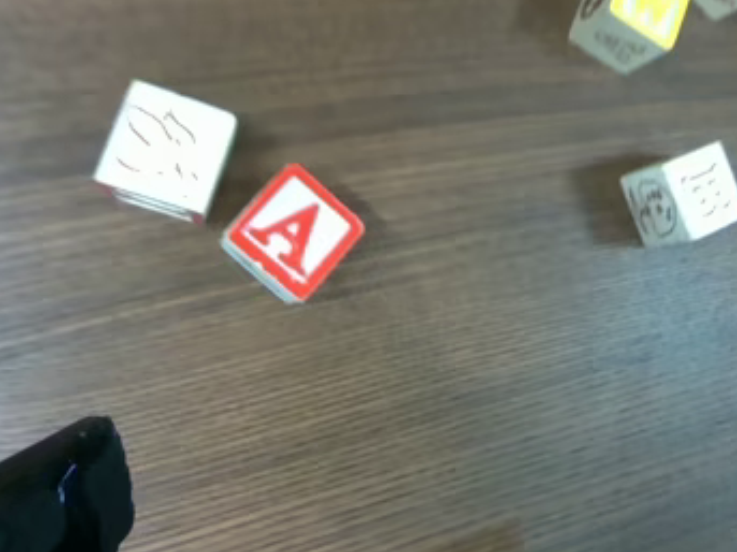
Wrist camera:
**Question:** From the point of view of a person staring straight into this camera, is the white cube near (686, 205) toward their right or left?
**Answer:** left

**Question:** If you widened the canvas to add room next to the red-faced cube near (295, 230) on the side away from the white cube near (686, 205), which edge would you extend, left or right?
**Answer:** left

